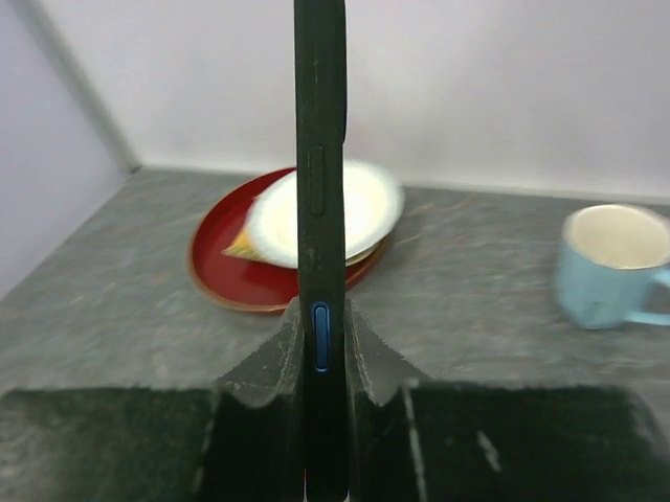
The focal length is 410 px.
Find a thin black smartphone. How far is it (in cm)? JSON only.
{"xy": [319, 18], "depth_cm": 10.1}
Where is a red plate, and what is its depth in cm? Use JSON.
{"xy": [245, 284], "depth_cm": 56.1}
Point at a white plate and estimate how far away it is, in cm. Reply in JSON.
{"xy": [373, 194], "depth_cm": 56.0}
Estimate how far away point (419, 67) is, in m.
0.55
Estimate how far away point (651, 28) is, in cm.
43.0
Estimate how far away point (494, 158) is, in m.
0.60
